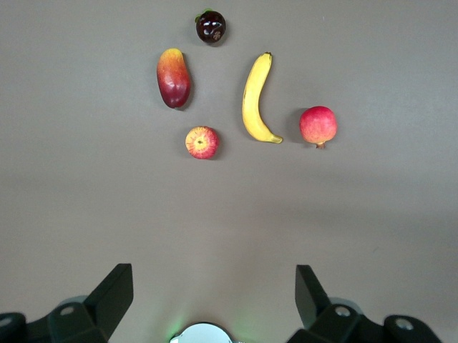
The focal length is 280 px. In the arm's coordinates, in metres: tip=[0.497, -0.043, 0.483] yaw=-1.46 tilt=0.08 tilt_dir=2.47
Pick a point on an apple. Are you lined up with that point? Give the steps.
Apple: pixel (202, 141)
Spot straight below the gripper: (238, 170)
Gap right in the picture ≈ -0.071 m
Gap up in the picture ≈ 0.072 m
Picture right, in the arm's axes = (cos(yaw), sin(yaw)) = (cos(-1.46), sin(-1.46)) = (0.111, -0.994)
Picture up, in the arm's axes = (-sin(yaw), cos(yaw)) = (0.994, 0.111)
Move = gap right · picture right + gap up · picture up = -0.071 · (0.111, -0.994) + 0.072 · (0.994, 0.111) = (0.064, 0.079) m
Target = tip + move = (0.497, -0.043) + (0.064, 0.079) = (0.561, 0.036) m
Length of the move = √(0.064² + 0.079²) = 0.102 m
Lined up (within 0.02 m)? 0.102 ≥ 0.02, so no
